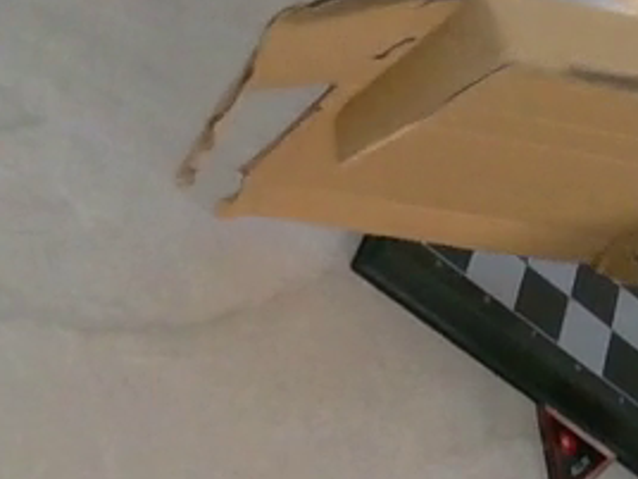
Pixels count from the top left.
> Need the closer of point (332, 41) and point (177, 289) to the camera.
point (332, 41)
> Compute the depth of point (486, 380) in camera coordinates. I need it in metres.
0.610 meters
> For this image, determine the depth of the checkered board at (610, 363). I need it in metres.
0.617 meters
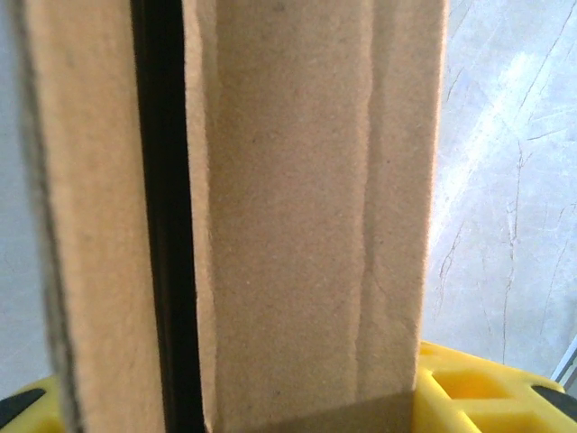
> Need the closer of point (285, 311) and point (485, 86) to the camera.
point (285, 311)
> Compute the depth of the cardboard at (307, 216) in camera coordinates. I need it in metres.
0.053 meters
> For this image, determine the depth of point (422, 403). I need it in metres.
0.061 meters
